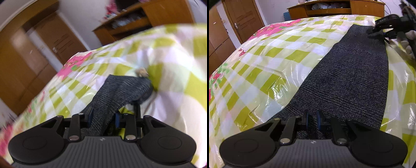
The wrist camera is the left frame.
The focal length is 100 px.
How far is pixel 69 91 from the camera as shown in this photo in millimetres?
403

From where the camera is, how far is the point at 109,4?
103.8 cm

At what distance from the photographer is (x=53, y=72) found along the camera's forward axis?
6.945 feet

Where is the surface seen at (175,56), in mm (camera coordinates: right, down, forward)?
(131, -53, 128)

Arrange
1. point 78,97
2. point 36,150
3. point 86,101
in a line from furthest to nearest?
point 78,97, point 86,101, point 36,150

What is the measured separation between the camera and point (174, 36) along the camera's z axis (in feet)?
0.581

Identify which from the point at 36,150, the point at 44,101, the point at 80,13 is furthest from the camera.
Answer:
the point at 80,13

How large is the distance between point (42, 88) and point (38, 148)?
7.994 ft

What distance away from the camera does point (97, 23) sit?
172.0cm

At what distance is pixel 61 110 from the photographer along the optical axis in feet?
1.063

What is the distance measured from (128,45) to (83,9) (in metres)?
2.053

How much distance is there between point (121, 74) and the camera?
0.810ft

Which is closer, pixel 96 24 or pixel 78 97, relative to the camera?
pixel 78 97

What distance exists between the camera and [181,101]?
85 millimetres

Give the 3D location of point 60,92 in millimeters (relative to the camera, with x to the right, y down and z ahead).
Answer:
(-208, 29, 451)

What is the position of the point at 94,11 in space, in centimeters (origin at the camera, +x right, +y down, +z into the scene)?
(-14.2, -147.0, 145.9)

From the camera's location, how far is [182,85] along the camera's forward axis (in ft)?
0.305

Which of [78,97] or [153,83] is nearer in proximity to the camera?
[153,83]

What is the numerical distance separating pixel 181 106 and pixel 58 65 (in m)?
2.927

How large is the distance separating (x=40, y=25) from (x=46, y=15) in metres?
0.369

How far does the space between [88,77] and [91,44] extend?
2598 millimetres

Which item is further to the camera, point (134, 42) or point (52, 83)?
point (52, 83)

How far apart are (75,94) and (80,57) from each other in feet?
1.914
